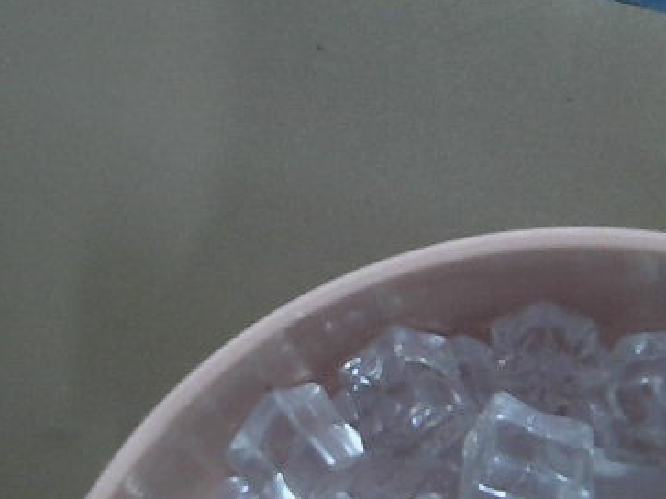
pixel (x=362, y=101) camera distance: 9.9 inches
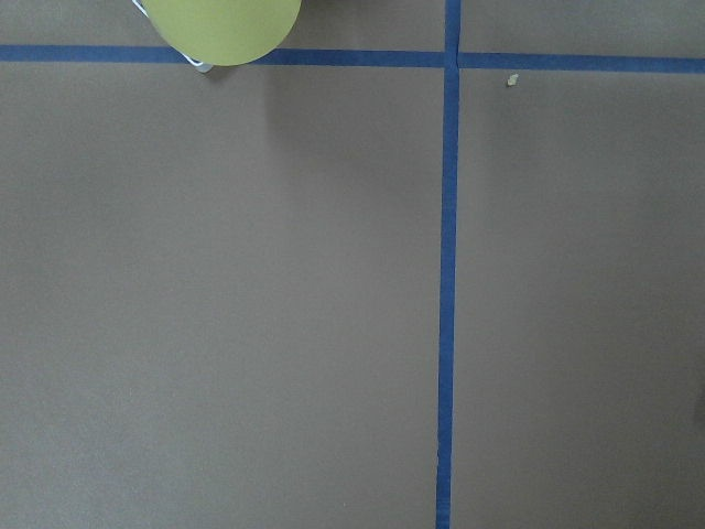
pixel (x=140, y=183) camera distance: 12.7 inches
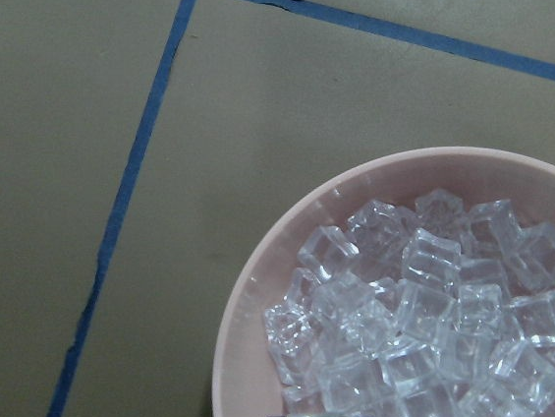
pixel (x=455, y=86) camera distance: 11.5 inches
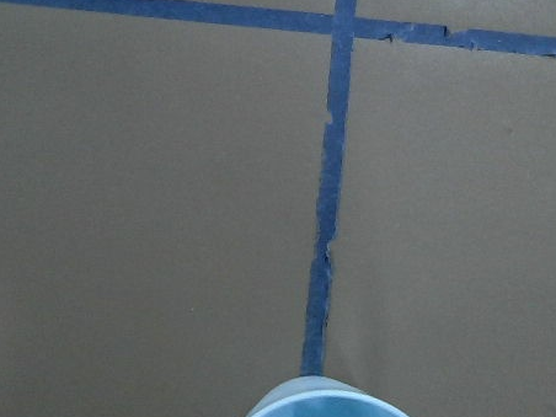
pixel (x=321, y=250) camera distance: 9.9 inches
